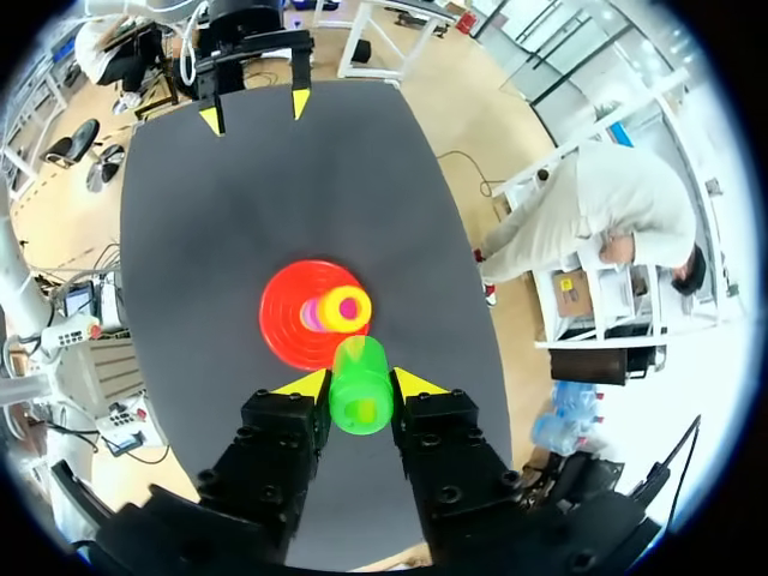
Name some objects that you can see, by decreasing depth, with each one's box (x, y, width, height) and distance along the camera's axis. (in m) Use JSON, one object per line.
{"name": "cardboard box", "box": [552, 270, 41, 48], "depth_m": 1.223}
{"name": "red plate", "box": [259, 260, 111, 111], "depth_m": 0.359}

